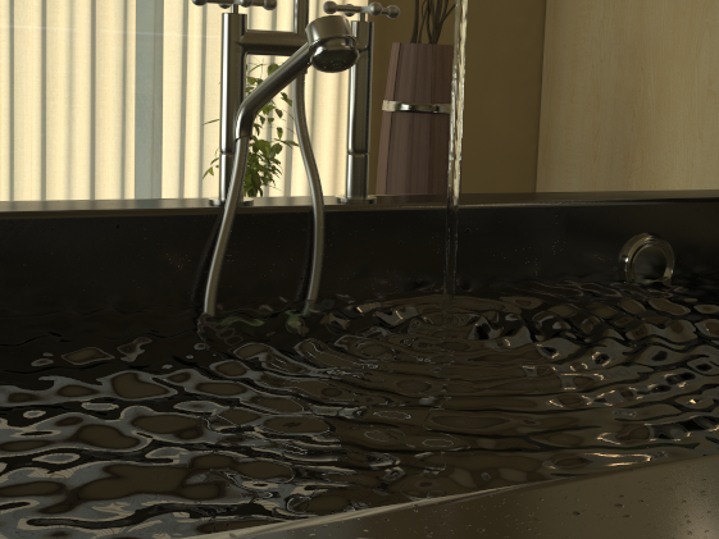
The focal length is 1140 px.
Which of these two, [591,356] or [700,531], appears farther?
[591,356]

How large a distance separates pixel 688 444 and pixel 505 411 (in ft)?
0.51

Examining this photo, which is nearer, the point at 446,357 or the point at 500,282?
the point at 446,357

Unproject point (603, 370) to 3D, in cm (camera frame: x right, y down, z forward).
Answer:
(24, 10, 109)

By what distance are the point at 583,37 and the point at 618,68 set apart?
232 millimetres

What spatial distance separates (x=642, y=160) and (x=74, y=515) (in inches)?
118

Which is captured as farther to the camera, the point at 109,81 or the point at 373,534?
the point at 109,81

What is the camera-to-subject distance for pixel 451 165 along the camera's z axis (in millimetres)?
1245

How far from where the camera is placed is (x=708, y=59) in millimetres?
3194

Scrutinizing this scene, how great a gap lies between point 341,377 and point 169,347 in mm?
204

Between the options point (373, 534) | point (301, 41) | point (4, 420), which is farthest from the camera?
point (301, 41)

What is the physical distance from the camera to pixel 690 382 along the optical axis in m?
1.08

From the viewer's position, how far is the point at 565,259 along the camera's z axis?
154 centimetres

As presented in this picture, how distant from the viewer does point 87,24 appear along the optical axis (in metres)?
3.36

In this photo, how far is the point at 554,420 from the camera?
953 mm

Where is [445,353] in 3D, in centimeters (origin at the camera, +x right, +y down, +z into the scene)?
(9, 8, 114)

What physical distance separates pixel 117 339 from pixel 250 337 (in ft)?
0.43

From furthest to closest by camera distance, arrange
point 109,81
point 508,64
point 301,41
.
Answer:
1. point 508,64
2. point 109,81
3. point 301,41

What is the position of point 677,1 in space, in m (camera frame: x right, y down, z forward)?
(0.95, -0.80, 3.31)

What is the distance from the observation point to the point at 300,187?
3713mm

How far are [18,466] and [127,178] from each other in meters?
2.71

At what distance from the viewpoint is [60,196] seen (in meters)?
3.42

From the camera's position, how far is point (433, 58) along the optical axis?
2.99 m
